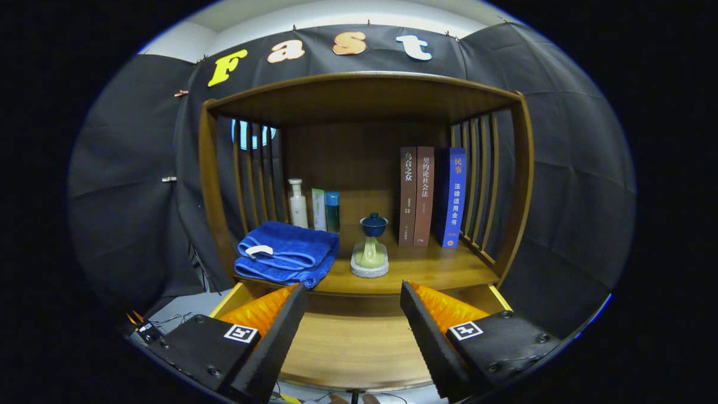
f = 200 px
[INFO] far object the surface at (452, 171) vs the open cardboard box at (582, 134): not in this picture
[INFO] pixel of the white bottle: (298, 202)
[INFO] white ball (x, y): no white ball in view
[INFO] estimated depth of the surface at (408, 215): 450 millimetres
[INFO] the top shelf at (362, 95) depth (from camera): 296 millimetres
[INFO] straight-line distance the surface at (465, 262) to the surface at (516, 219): 165 millimetres
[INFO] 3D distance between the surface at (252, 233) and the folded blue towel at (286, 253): 96 millimetres
